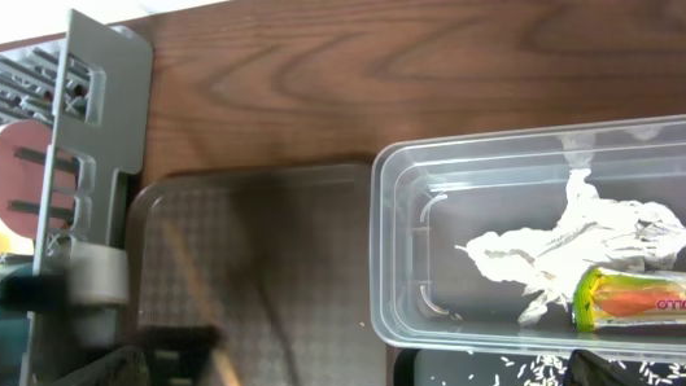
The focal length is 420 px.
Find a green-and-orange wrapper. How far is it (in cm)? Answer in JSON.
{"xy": [623, 298], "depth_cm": 28.6}
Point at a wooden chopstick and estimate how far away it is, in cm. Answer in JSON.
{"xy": [205, 305], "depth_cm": 42.4}
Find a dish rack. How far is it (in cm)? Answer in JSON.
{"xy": [70, 83], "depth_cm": 40.9}
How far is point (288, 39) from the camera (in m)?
0.44
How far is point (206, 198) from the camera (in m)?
0.44
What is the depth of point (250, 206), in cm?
42.4
